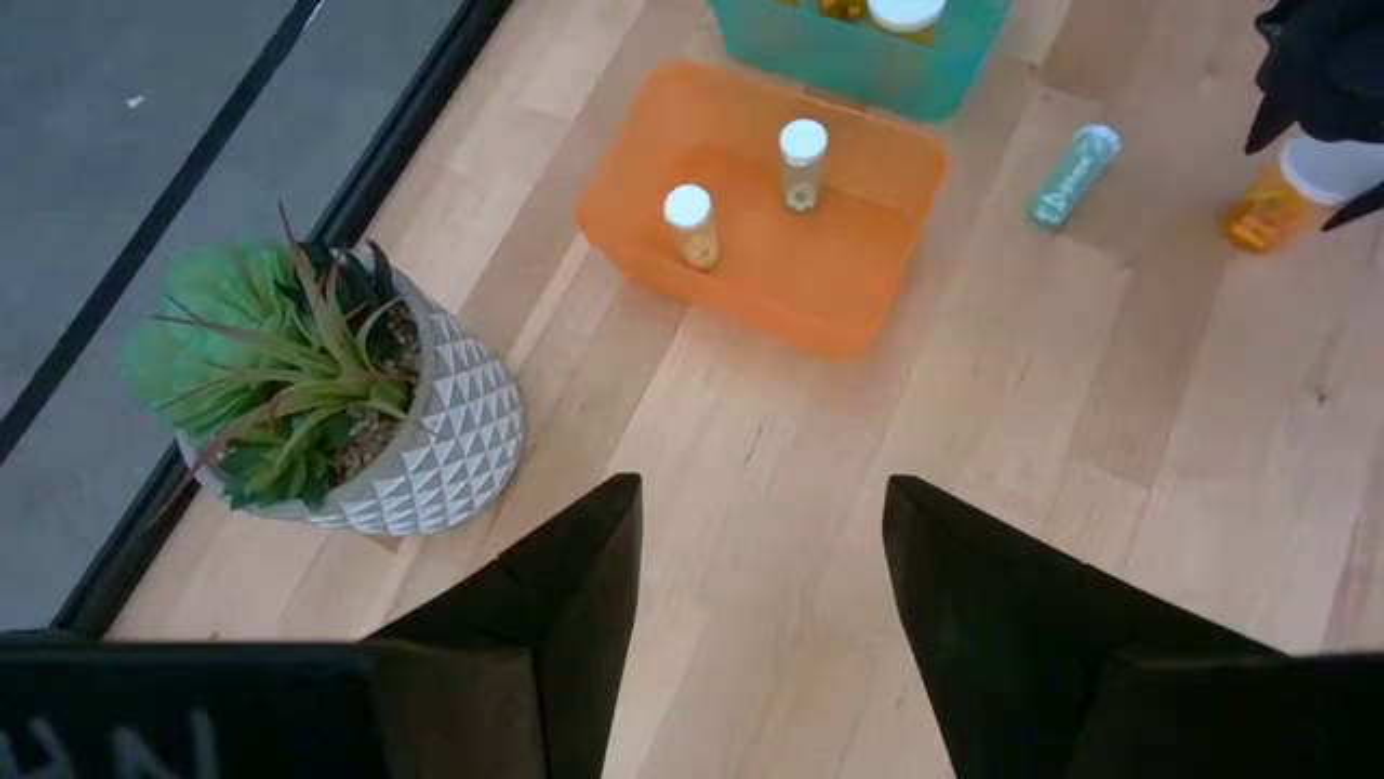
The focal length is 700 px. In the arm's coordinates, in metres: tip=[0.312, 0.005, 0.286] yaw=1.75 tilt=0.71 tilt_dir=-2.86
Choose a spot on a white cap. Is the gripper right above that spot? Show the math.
White cap: pixel (805, 133)
Spot straight below the gripper: (766, 618)
Gap right in the picture ≈ 0.030 m
Gap up in the picture ≈ 0.260 m
Picture right, in the arm's axes = (cos(yaw), sin(yaw)) = (cos(1.75), sin(1.75)) = (-0.178, 0.984)
Picture up, in the arm's axes = (-sin(yaw), cos(yaw)) = (-0.984, -0.178)
Move = gap right × picture right + gap up × picture up = 0.030 × (-0.178, 0.984) + 0.260 × (-0.984, -0.178) = (-0.261, -0.017) m
Goal = tip + move = (0.312, 0.005) + (-0.261, -0.017) = (0.051, -0.012) m
Length of the move = √((-0.261)² + (-0.017)²) = 0.262 m
Lined up (within 0.02 m)? 0.262 ≥ 0.02, so no
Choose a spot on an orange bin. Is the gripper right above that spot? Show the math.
Orange bin: pixel (805, 278)
Spot straight below the gripper: (766, 618)
Gap right in the picture ≈ 0.030 m
Gap up in the picture ≈ 0.205 m
Picture right, in the arm's axes = (cos(yaw), sin(yaw)) = (cos(1.75), sin(1.75)) = (-0.178, 0.984)
Picture up, in the arm's axes = (-sin(yaw), cos(yaw)) = (-0.984, -0.178)
Move = gap right × picture right + gap up × picture up = 0.030 × (-0.178, 0.984) + 0.205 × (-0.984, -0.178) = (-0.207, -0.007) m
Goal = tip + move = (0.312, 0.005) + (-0.207, -0.007) = (0.105, -0.002) m
Length of the move = √((-0.207)² + (-0.007)²) = 0.207 m
Lined up (within 0.02 m)? 0.207 ≥ 0.02, so no
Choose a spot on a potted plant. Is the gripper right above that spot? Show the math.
Potted plant: pixel (338, 403)
Spot straight below the gripper: (766, 618)
Gap right in the picture ≈ -0.177 m
Gap up in the picture ≈ 0.080 m
Picture right, in the arm's axes = (cos(yaw), sin(yaw)) = (cos(1.75), sin(1.75)) = (-0.178, 0.984)
Picture up, in the arm's axes = (-sin(yaw), cos(yaw)) = (-0.984, -0.178)
Move = gap right × picture right + gap up × picture up = -0.177 × (-0.178, 0.984) + 0.080 × (-0.984, -0.178) = (-0.047, -0.188) m
Goal = tip + move = (0.312, 0.005) + (-0.047, -0.188) = (0.265, -0.183) m
Length of the move = √((-0.047)² + (-0.188)²) = 0.194 m
Lined up (within 0.02 m)? 0.194 ≥ 0.02, so no
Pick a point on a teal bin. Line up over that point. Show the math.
Teal bin: pixel (905, 76)
Spot straight below the gripper: (766, 618)
Gap right in the picture ≈ 0.096 m
Gap up in the picture ≈ 0.318 m
Picture right, in the arm's axes = (cos(yaw), sin(yaw)) = (cos(1.75), sin(1.75)) = (-0.178, 0.984)
Picture up, in the arm's axes = (-sin(yaw), cos(yaw)) = (-0.984, -0.178)
Move = gap right × picture right + gap up × picture up = 0.096 × (-0.178, 0.984) + 0.318 × (-0.984, -0.178) = (-0.330, 0.038) m
Goal = tip + move = (0.312, 0.005) + (-0.330, 0.038) = (-0.018, 0.043) m
Length of the move = √((-0.330)² + 0.038²) = 0.332 m
Lined up to begin with (within 0.02 m)? 0.332 ≥ 0.02, so no
